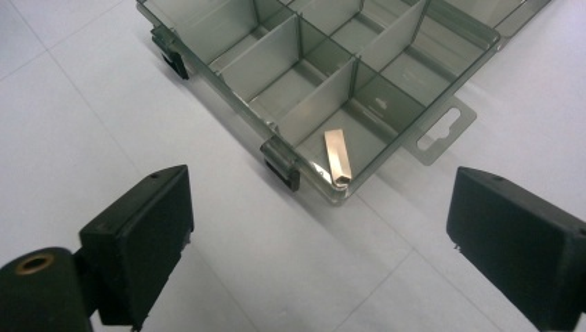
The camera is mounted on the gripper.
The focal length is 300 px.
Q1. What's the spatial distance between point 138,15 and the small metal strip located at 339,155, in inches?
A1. 8.3 in

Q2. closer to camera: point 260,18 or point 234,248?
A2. point 234,248

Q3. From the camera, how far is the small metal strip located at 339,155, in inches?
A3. 7.3 in

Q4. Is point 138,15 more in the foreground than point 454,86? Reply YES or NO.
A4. NO

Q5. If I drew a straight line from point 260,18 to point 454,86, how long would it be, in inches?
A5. 5.7 in

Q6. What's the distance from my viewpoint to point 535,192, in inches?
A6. 6.8 in

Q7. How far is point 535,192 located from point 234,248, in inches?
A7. 7.0 in

